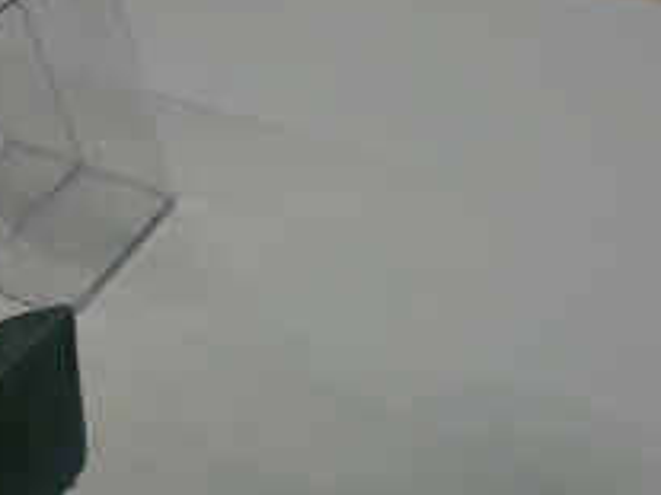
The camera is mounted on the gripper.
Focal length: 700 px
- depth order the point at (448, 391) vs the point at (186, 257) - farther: point at (186, 257)
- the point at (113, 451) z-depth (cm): 17
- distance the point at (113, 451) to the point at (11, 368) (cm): 10
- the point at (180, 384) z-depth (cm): 18
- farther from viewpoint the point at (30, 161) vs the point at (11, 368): point at (30, 161)
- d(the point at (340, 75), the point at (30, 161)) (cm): 14
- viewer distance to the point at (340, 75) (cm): 28
